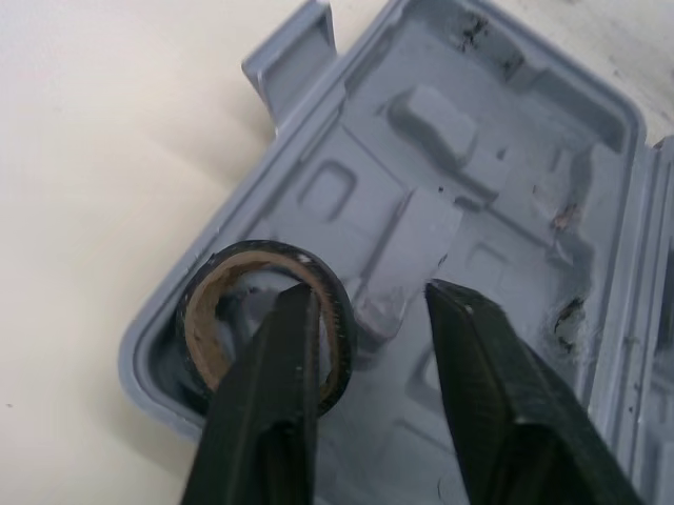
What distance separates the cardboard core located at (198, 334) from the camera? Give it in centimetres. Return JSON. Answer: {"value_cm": 9.5}
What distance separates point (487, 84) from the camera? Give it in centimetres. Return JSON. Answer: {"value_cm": 18.3}
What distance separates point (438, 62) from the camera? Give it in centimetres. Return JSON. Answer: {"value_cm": 17.9}
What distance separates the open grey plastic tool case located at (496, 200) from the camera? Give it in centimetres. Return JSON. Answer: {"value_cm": 15.9}
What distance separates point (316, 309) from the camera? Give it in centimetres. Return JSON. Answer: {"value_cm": 8.6}
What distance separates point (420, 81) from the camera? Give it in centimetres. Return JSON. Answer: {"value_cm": 17.1}
